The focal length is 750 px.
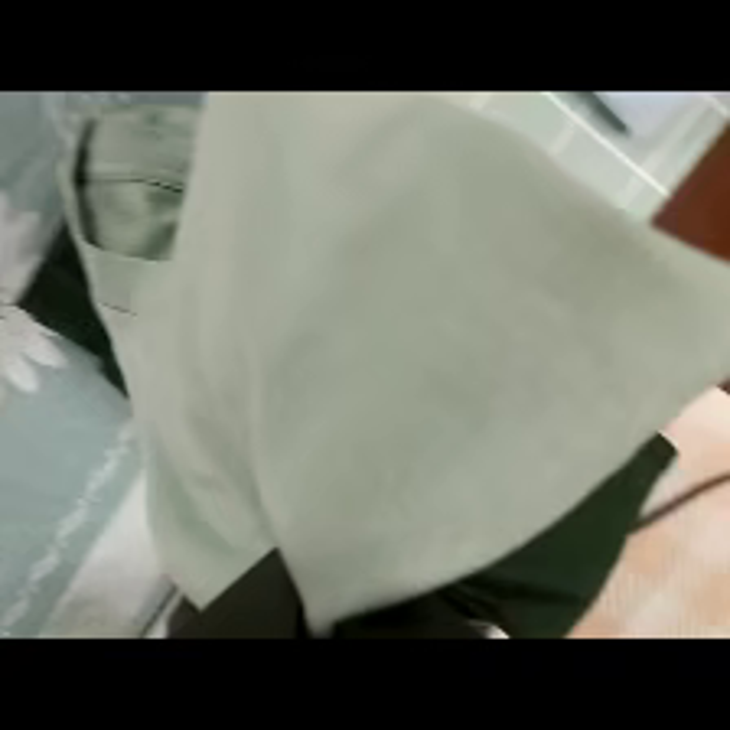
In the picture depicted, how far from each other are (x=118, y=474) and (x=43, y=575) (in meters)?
0.079

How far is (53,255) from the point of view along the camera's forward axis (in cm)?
40.1

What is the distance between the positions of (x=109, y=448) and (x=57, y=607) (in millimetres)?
108

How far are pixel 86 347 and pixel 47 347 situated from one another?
0.071 ft

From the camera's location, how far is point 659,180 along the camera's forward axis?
43.2 cm

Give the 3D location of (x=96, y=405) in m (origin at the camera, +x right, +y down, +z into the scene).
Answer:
(-0.125, 0.000, 0.424)

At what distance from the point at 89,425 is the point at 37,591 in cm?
11.0

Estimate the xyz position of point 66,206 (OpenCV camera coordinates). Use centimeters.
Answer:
(-13.2, -10.6, 39.6)

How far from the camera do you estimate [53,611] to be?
17.91 inches

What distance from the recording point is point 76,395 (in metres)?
0.422

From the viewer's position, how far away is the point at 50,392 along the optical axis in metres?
0.421

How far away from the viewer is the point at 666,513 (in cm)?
50.4

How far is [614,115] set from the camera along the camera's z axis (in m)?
0.419

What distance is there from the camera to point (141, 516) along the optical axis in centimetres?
44.5

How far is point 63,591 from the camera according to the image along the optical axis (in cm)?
45.3

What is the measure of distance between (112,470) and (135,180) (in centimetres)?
16.3

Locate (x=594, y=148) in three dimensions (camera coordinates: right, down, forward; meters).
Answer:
(0.156, -0.145, 0.422)

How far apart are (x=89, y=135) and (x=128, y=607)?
275mm
